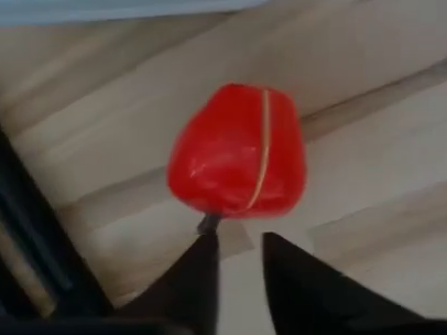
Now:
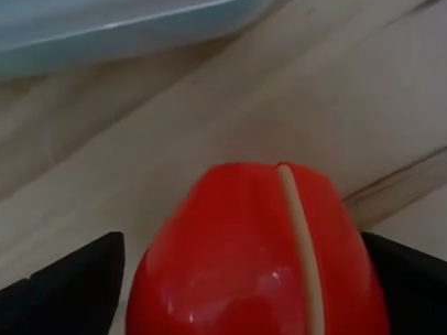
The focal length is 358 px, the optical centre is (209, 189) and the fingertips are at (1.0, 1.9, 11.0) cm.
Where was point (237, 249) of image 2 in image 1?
[233, 133]
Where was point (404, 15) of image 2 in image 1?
[360, 0]
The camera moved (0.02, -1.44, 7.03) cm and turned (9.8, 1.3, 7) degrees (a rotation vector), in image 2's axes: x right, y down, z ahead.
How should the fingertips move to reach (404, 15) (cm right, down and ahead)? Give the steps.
In image 1: (360, 0)
Lens distortion: small
With the camera's turn undone = (360, 0) rotated by (-9.8, -1.3, -7) degrees = (321, 59)
Parallax in x = 321 - 404 = -83 px
Pixels from centre = 321 - 209 = 112 px
Depth = (focal length · move right - pixels from centre · move ahead) / parallax = (358 · 0.02 - 112 · 7.03) / (-83) = (7.16 - 787.36) / (-83) = -780.2 / (-83) = 9.4 cm
Right of the camera = (x - centre x) · depth / focal length = (404 - 209) · 9.4 / 358 = 5.1 cm
Down from the camera = (y - centre y) · depth / focal length = (15 - 189) · 9.4 / 358 = -4.6 cm
From the fingertips = (right, down, depth) - fingertips = (5.1, -4.6, 9.4) - (1.0, 1.9, 11.0) = (4.1, -6.5, -1.6) cm
Between the fingers? no
